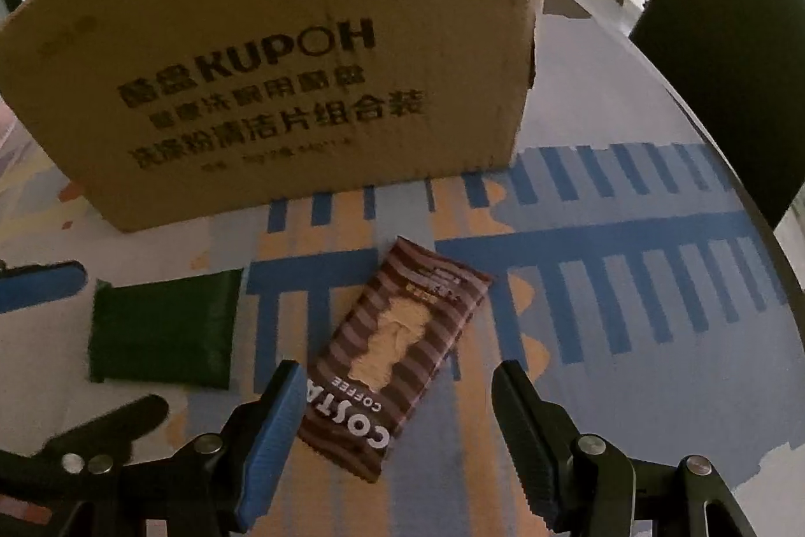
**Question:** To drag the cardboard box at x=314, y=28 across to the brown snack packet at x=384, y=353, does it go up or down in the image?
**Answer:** down

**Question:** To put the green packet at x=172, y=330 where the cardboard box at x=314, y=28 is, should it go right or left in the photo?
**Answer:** right

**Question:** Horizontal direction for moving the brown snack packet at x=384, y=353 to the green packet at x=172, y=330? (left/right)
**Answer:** left

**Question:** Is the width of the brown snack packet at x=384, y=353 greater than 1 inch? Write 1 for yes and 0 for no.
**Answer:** 1

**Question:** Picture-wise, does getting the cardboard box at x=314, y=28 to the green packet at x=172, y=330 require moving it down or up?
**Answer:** down

